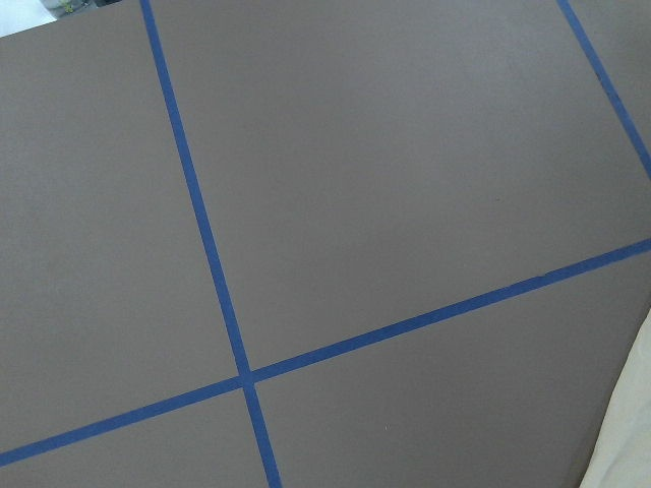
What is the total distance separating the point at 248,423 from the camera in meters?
0.386

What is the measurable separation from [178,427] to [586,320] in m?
0.350

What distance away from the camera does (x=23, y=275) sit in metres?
0.418

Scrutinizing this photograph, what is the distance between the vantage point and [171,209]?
42.8cm

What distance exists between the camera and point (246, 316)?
15.96 inches

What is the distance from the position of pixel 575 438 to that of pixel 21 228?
507 millimetres

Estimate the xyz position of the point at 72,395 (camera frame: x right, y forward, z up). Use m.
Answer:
(-0.211, 0.394, -0.125)

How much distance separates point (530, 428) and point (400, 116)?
292 mm

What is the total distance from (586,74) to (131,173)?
1.439ft

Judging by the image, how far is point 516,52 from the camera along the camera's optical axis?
457 millimetres

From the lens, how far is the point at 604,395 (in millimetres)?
384

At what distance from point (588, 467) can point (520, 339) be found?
0.110m

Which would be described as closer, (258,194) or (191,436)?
(191,436)

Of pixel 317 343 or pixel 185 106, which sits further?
pixel 185 106

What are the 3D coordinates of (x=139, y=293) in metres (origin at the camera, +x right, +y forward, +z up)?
(-0.162, 0.412, -0.041)

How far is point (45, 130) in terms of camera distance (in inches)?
17.65

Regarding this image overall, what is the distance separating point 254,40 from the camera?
1.528 ft

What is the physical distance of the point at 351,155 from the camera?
43.6 centimetres

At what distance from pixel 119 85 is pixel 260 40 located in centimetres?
14.4

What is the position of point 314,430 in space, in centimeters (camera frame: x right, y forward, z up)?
(-0.9, 38.4, -14.9)

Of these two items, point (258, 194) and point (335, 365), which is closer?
point (335, 365)
